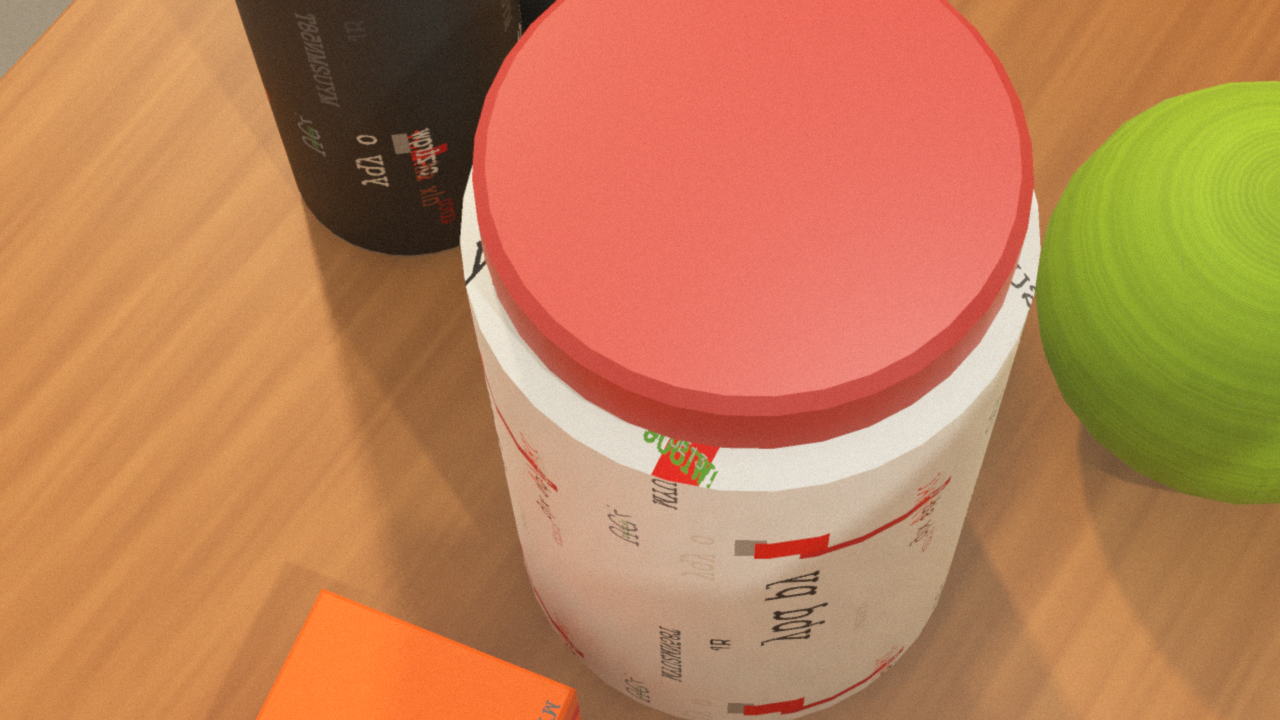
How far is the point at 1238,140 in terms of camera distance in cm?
38.0

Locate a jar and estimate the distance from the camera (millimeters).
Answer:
[746, 330], 286 millimeters

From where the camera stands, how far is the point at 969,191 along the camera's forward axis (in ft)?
0.967

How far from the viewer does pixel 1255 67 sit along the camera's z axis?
0.471 meters

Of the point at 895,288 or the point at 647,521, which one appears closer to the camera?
the point at 895,288

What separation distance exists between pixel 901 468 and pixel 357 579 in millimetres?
155

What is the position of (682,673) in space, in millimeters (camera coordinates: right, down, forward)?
(8, 56, 379)

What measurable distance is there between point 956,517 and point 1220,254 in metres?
0.067

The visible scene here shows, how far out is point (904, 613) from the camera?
1.242 ft

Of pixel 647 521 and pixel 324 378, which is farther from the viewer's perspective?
pixel 324 378

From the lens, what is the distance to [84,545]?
0.429m

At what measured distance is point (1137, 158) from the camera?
0.388 meters

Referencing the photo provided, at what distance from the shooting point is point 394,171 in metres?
0.419

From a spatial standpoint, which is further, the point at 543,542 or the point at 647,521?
the point at 543,542

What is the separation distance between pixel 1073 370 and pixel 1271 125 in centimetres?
5.6

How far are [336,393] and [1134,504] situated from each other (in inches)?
6.48

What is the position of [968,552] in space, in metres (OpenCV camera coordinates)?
(0.065, 0.038, 0.423)

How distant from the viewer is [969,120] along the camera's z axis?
30.0cm
